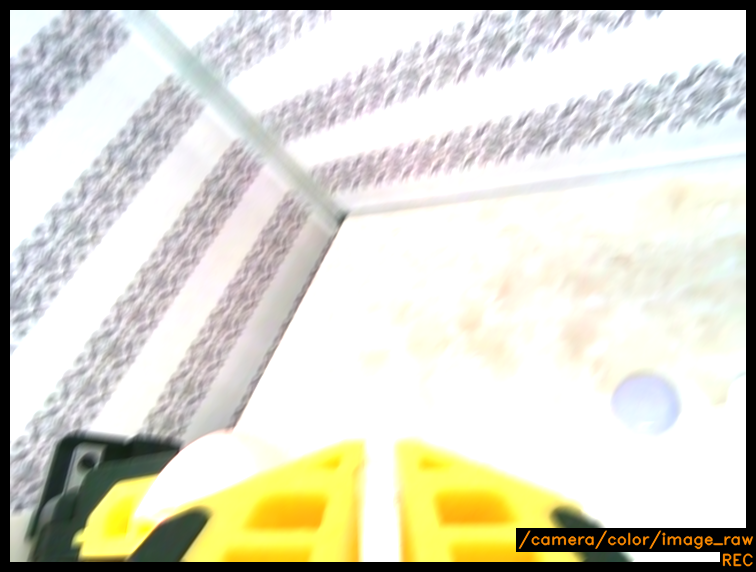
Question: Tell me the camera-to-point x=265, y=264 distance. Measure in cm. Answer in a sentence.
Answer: Point x=265, y=264 sits 83.5 cm from the camera.

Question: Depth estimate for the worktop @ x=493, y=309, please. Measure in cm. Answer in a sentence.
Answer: Along the camera's viewing axis, the worktop @ x=493, y=309 is 54.9 cm out.

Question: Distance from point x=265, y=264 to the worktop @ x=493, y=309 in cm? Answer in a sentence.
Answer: Taking depth into account, the worktop @ x=493, y=309 and point x=265, y=264 are 45.5 cm apart.

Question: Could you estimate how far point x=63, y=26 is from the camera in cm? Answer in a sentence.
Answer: The depth of point x=63, y=26 is 59.7 cm.

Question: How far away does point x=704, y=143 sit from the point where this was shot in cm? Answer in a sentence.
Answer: Point x=704, y=143 lies at roughly 49.6 cm from the camera.

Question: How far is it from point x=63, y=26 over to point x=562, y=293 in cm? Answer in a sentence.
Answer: As the crow flies, point x=63, y=26 to point x=562, y=293 is 72.5 cm.

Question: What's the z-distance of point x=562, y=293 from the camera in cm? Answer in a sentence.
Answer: The distance between the lens and point x=562, y=293 is 50.5 cm.

